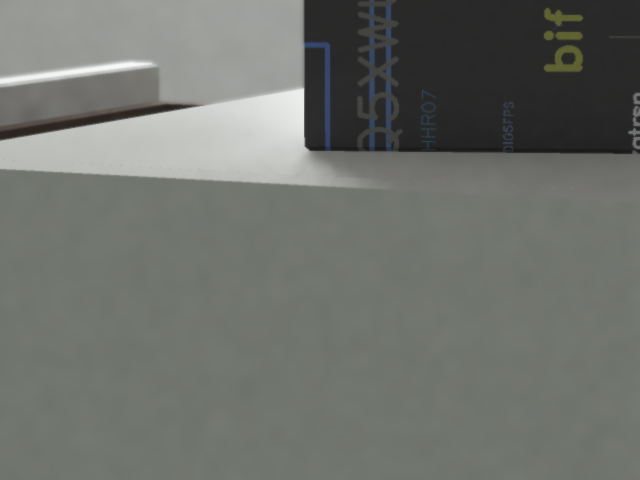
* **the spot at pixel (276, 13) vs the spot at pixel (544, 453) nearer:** spot at pixel (544, 453)
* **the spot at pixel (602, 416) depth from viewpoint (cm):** 29.0
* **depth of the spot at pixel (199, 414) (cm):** 31.6
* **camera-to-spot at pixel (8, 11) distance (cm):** 326.6
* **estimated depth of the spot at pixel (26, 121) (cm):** 66.8
